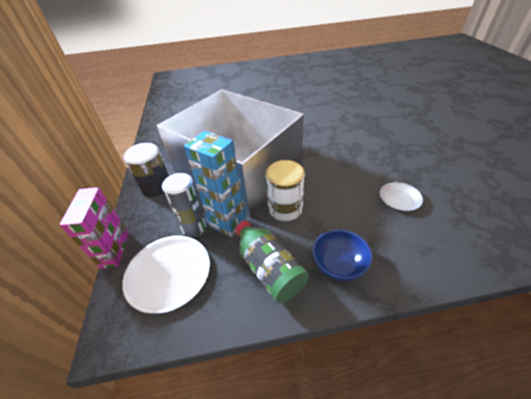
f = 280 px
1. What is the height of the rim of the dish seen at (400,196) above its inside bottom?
1.2 centimeters.
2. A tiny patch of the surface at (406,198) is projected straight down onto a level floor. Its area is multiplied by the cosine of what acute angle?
1°.
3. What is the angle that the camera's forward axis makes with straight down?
45°.
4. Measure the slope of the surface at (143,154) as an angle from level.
2°.
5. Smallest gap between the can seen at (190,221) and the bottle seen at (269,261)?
7.5 centimeters.
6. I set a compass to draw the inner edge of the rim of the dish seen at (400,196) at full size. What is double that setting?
8.3 centimeters.
